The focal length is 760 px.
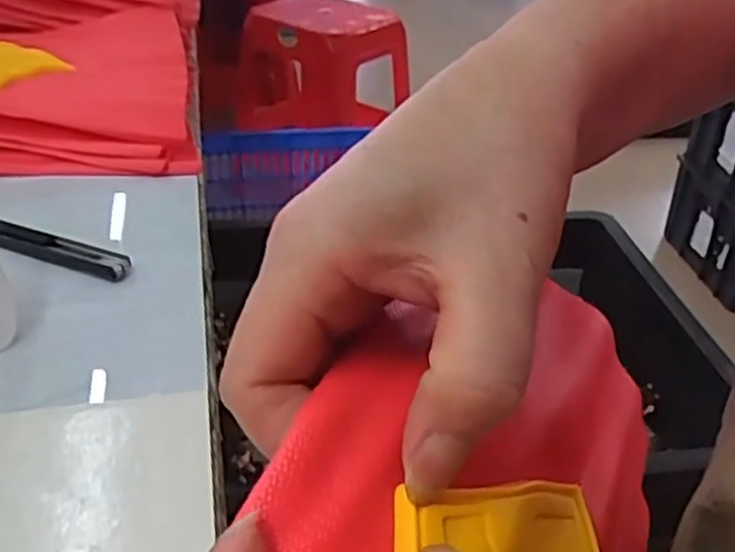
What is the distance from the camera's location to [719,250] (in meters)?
1.765

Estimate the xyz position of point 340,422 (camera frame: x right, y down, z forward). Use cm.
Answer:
(-0.6, 3.5, 17.9)

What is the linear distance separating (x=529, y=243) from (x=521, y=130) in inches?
1.18

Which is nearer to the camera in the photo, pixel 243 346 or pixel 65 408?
pixel 243 346

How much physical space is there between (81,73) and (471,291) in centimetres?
44.2

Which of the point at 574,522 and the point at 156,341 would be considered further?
the point at 156,341

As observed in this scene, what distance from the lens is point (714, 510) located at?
0.592 feet

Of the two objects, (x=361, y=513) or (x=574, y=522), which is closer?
(x=361, y=513)

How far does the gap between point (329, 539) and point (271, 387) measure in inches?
1.51

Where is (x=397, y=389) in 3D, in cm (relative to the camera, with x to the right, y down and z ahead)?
(0.8, 2.9, 19.1)

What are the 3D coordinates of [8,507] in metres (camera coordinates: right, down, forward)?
(-0.126, 0.082, 0.275)

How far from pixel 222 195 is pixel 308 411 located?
1.363m

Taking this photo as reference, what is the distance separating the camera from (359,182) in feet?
0.589

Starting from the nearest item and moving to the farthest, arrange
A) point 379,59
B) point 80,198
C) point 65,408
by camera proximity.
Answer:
point 65,408, point 80,198, point 379,59

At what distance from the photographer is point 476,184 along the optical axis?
0.179m

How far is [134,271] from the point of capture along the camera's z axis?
1.316 ft

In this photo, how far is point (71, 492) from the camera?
0.281 m

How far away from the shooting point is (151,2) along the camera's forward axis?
0.637 metres

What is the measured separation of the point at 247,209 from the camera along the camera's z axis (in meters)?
1.546

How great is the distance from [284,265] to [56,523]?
15.4 centimetres

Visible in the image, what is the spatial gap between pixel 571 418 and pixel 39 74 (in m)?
0.447

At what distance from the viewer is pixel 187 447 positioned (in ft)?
0.990

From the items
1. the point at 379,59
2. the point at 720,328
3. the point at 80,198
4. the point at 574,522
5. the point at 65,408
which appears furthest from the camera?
the point at 379,59
